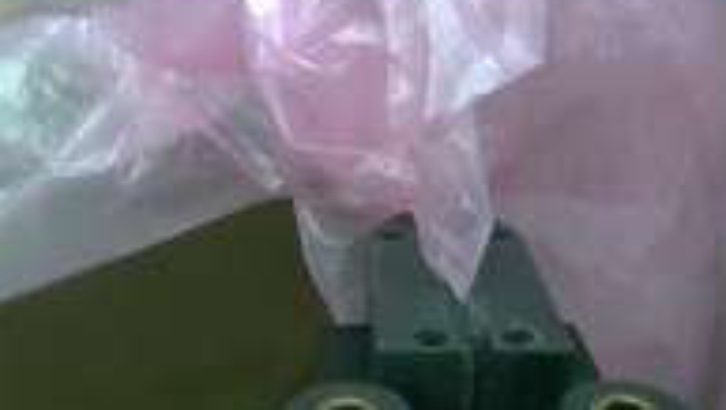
<question>What's the camera depth reading for the bag at (381, 47) (mm)?</question>
<answer>about 109 mm</answer>
<question>Could you tell me how far apart the bag at (381, 47) and the surface at (47, 253) really are (mm)?</question>
<answer>about 59 mm</answer>
<question>Length of the straight line joining the surface at (329, 73) and the surface at (539, 325) (mm)?</question>
<answer>about 47 mm</answer>
<question>What distance is the surface at (193, 201) from the camera at (mm)?</question>
<answer>about 126 mm</answer>
